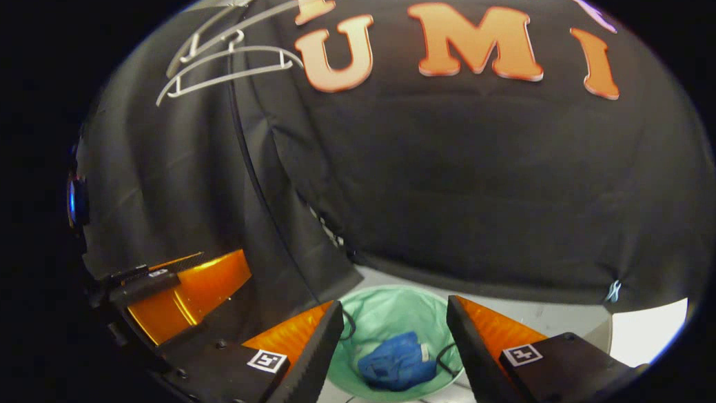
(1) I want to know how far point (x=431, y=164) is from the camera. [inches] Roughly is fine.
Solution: 28in.
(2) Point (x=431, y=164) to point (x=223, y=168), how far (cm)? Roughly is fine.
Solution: 82cm.
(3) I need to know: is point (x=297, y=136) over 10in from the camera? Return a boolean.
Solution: True
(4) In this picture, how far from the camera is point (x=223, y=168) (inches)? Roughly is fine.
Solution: 31in.
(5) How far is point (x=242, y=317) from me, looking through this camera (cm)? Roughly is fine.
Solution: 97cm.
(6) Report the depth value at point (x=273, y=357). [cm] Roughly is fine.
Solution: 7cm.
